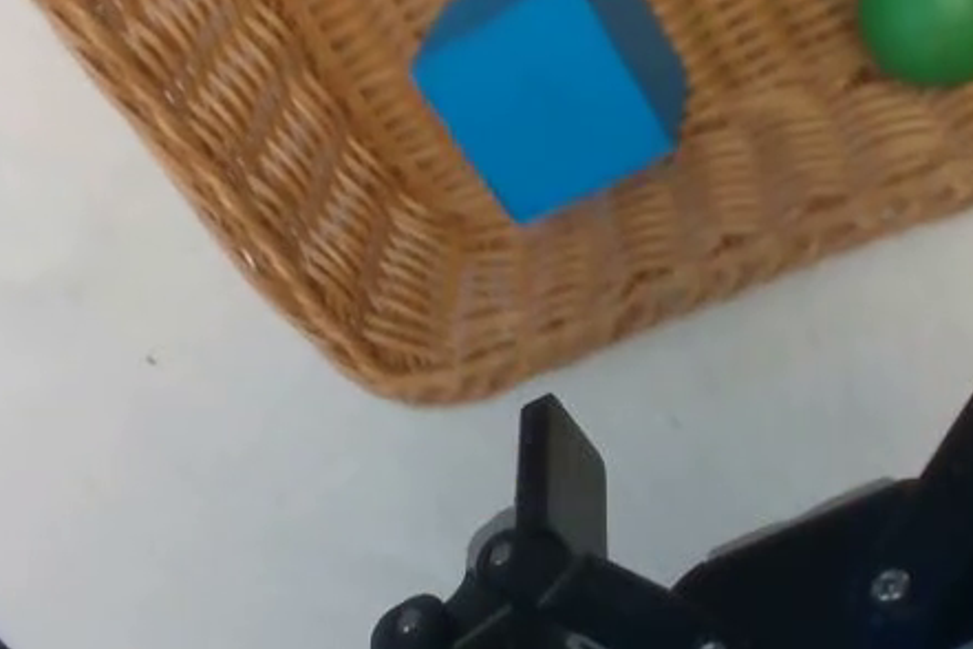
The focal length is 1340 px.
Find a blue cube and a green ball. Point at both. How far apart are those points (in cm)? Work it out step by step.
Blue cube: pixel (552, 82), depth: about 33.1 cm
Green ball: pixel (943, 7), depth: about 32.1 cm
Difference in the image plane: about 9.4 cm
Depth difference = 33.1 - 32.1 = 1.0 cm
Total distance = sqrt(difference in the image plane^2 + depth difference^2) = sqrt(9.4^2 + 1.0^2) = 9.5 cm
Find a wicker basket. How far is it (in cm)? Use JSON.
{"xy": [307, 190], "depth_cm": 39.0}
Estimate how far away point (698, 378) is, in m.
0.457
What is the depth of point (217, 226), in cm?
37.5
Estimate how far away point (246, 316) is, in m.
0.465
